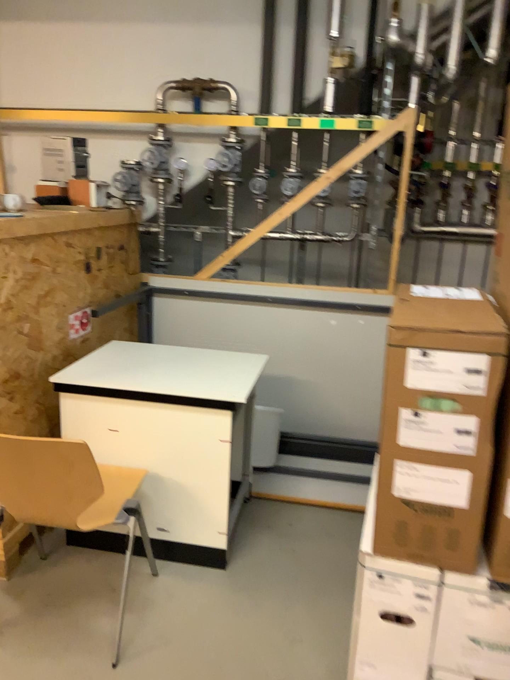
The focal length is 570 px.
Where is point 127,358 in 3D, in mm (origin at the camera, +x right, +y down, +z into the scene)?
(-566, 117, 2531)

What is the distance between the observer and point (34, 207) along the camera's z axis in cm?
269

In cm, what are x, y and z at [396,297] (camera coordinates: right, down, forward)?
(41, -10, 164)

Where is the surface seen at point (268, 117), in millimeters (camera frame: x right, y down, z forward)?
(91, -1366, 3580)

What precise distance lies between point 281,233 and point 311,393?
1.17 metres

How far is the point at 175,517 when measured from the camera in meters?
2.32

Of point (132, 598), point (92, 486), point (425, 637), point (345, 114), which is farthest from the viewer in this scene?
point (345, 114)

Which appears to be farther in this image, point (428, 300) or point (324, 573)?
point (324, 573)

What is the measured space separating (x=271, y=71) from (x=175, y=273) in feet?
4.66

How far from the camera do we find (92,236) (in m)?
2.69

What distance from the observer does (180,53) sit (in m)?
3.73

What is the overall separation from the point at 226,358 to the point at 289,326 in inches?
27.9

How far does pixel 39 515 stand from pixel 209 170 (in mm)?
2507

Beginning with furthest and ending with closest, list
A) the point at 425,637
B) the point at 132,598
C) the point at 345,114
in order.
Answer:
the point at 345,114 > the point at 132,598 > the point at 425,637

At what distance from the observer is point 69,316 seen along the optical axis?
2.53 meters

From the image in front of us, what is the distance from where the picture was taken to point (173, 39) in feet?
12.2

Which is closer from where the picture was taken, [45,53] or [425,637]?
[425,637]

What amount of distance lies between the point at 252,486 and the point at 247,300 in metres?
1.05

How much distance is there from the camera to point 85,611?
6.78ft

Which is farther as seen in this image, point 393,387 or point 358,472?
point 358,472

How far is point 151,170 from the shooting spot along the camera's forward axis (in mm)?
3779

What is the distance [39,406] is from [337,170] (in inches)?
75.7

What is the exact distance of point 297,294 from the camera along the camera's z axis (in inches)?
127
